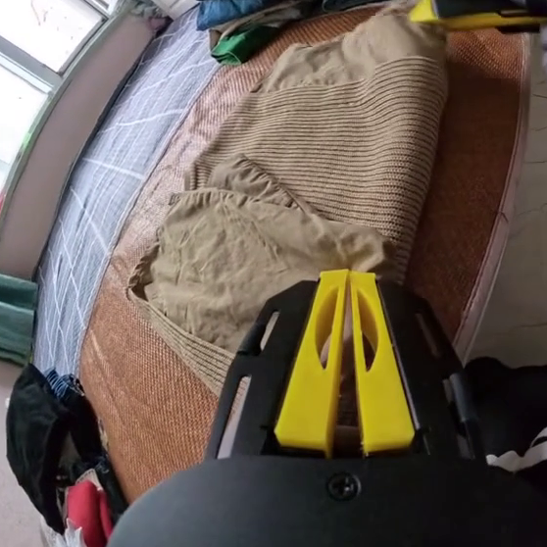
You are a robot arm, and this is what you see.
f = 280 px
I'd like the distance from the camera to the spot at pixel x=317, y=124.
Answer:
20 inches
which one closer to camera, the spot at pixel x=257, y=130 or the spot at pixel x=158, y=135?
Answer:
The spot at pixel x=257, y=130
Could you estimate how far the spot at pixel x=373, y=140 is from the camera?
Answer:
16 inches
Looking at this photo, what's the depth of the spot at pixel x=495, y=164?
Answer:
12 inches
